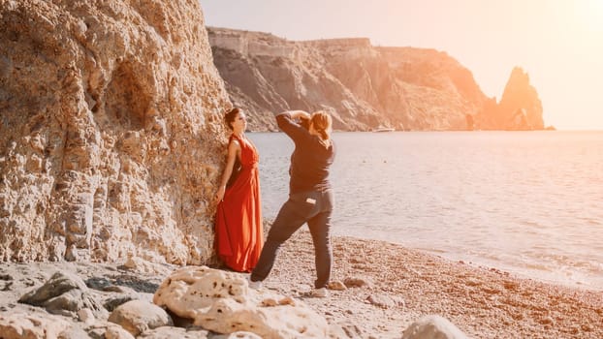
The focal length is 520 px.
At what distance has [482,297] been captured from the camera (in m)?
7.04

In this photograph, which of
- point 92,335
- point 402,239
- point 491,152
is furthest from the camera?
point 491,152

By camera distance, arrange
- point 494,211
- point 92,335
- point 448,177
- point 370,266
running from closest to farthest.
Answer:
point 92,335 → point 370,266 → point 494,211 → point 448,177

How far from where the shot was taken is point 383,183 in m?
27.8

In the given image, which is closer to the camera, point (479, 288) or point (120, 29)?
point (120, 29)

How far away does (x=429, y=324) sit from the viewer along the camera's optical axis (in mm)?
4133

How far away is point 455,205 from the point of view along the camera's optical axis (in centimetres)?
1997

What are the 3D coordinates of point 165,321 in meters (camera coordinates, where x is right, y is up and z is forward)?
(-0.96, -1.07, 3.63)

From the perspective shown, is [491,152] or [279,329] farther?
[491,152]

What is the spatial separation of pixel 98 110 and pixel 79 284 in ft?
7.05

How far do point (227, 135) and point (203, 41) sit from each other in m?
1.56

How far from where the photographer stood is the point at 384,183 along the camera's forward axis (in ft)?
91.4

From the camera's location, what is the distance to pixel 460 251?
11719mm

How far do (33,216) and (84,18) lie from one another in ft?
6.81

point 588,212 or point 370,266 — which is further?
point 588,212

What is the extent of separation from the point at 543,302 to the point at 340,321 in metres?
3.56

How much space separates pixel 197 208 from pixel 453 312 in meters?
3.40

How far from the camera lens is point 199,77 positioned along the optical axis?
22.5 ft

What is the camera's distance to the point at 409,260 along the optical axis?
9516 mm

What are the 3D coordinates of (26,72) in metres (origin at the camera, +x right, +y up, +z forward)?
(-2.52, 0.89, 4.74)

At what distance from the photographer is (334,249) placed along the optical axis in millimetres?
10156

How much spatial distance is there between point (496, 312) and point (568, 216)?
13.0 meters

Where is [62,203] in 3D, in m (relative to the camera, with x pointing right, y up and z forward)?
(-2.23, -0.32, 4.81)
